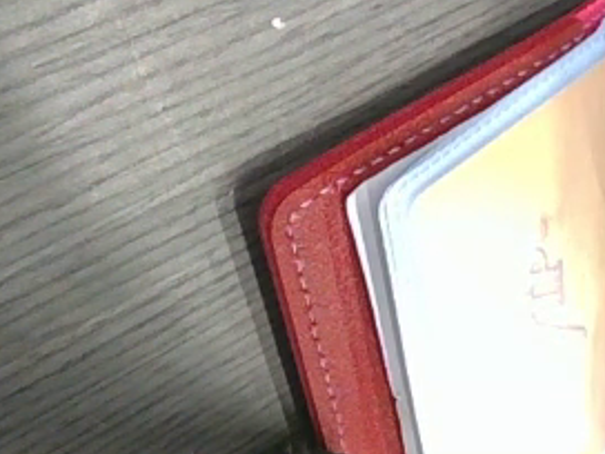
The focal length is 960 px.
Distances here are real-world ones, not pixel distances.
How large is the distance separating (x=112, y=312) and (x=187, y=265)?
0.037 feet

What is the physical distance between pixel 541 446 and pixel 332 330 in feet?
0.201

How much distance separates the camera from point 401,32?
0.430 feet

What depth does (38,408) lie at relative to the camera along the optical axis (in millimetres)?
118

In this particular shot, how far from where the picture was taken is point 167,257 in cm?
12.1

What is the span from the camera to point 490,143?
0.444ft

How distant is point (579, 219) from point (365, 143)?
0.049 m

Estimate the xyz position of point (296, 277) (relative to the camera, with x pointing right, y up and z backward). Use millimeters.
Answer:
(-1, -7, -126)

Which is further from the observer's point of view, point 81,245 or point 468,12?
point 468,12

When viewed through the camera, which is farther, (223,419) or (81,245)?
(223,419)

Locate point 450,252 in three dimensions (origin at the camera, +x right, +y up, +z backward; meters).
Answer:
(0.021, -0.004, -0.137)

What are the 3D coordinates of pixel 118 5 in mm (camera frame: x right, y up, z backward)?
(-20, 23, -107)

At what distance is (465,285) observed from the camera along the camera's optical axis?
0.142 m

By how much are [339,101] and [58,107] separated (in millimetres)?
39

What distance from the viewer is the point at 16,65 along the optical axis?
0.335ft

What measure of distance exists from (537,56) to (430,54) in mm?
16

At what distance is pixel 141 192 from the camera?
0.116 metres

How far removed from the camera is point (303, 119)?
0.414 ft

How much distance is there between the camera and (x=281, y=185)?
12.4 centimetres

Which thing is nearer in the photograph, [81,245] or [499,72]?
[81,245]

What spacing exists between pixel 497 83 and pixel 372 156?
0.89 inches
